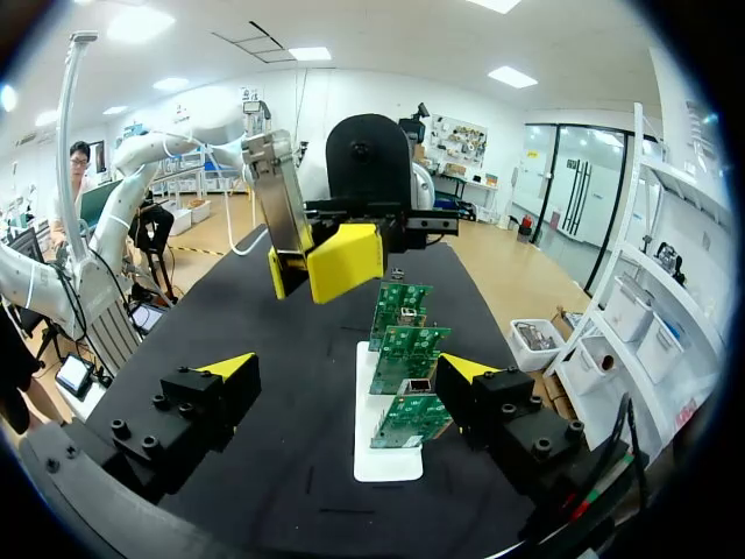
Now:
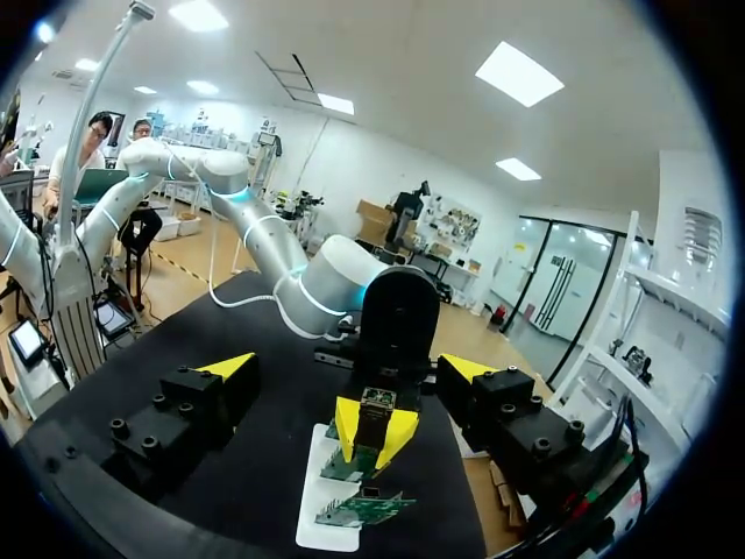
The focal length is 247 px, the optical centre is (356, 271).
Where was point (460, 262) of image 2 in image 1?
[476, 178]
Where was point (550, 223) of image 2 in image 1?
[557, 127]
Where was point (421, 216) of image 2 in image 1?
[427, 139]
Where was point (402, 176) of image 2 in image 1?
[397, 106]
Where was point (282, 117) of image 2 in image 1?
[260, 82]
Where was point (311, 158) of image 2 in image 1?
[301, 112]
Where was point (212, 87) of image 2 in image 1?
[180, 80]
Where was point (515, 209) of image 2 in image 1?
[519, 117]
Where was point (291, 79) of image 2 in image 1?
[257, 45]
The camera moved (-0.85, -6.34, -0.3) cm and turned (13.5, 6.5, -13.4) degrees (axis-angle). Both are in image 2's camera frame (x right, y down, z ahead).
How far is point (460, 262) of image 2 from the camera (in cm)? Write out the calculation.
Same point in image 1: (476, 178)
Lens distortion: too large to triangulate
Depth by eye ~ 437.6 cm
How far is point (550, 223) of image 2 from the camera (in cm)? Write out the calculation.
Same point in image 1: (557, 127)
Lens distortion: too large to triangulate
Depth by eye ~ 322.4 cm
